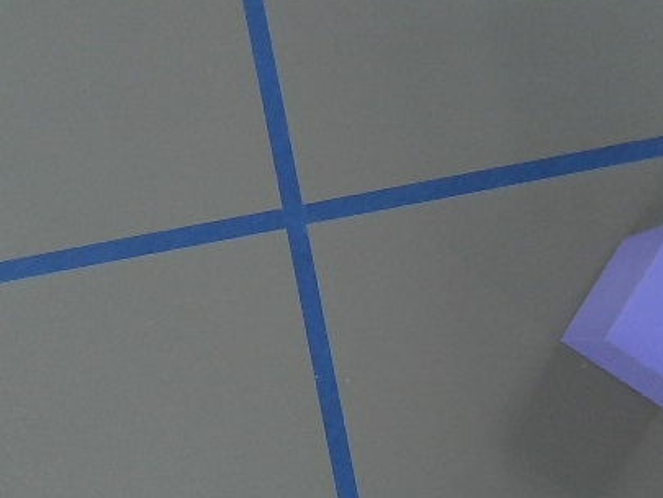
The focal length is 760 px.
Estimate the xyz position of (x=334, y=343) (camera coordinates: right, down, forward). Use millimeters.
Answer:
(2, 46, 371)

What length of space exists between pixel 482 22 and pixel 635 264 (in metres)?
0.14

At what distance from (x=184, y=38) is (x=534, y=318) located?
0.22 meters

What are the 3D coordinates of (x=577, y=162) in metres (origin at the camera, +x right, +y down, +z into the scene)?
(0.123, -0.043, 0.382)

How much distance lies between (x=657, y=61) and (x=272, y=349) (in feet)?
0.79

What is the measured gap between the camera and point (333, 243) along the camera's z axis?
0.38 metres

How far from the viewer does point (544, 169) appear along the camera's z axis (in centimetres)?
38.1

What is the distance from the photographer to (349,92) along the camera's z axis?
0.38 m

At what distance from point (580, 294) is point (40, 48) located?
29.4 centimetres

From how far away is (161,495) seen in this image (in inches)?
14.27

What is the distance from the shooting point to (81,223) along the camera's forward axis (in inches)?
14.77

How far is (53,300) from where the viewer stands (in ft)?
1.22

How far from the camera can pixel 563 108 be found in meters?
0.39

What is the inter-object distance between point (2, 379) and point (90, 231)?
0.08 metres

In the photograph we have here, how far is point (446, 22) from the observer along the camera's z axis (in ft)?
1.27

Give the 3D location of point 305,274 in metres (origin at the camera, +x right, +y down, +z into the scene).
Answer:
(-0.013, 0.013, 0.374)

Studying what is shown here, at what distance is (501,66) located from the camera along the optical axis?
386 mm

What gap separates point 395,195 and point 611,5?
0.481 ft
